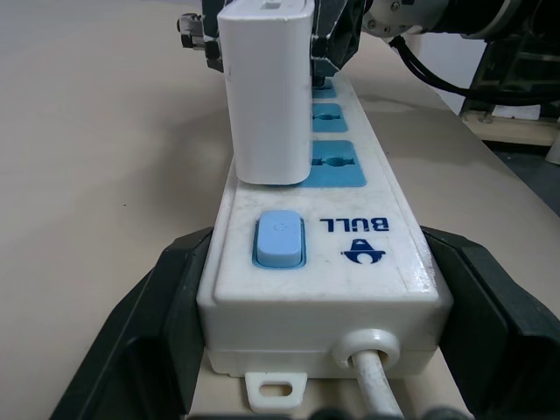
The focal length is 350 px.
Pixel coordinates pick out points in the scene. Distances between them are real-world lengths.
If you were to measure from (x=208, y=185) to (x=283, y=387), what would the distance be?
0.347ft

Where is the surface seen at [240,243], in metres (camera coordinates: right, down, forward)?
(-0.010, 0.008, 0.086)

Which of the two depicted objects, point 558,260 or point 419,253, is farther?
point 558,260

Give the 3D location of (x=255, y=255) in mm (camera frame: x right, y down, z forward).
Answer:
(-6, 10, 83)

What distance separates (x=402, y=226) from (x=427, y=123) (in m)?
0.199

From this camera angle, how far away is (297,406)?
8.7 centimetres

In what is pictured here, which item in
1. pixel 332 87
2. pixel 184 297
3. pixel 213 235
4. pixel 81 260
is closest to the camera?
pixel 184 297

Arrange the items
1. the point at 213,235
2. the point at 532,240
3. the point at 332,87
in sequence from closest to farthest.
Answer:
the point at 213,235 → the point at 532,240 → the point at 332,87

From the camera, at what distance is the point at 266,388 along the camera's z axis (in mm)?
91

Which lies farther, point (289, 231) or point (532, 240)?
point (532, 240)

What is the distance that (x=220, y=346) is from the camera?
0.083 m

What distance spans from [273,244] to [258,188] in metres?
0.027

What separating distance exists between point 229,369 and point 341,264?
0.136 feet

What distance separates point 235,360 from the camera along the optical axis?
8.7 cm

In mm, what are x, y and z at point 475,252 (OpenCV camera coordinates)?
(44, 9, 76)

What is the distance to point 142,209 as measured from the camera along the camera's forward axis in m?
0.149

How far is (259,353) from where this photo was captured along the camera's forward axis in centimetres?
8.5

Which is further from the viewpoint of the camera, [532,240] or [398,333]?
[532,240]

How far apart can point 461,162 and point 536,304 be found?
6.55 inches

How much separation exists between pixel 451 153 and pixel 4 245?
0.236 meters

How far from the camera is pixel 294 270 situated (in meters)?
0.079

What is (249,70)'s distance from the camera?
0.077 metres

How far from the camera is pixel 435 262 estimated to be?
0.083 metres
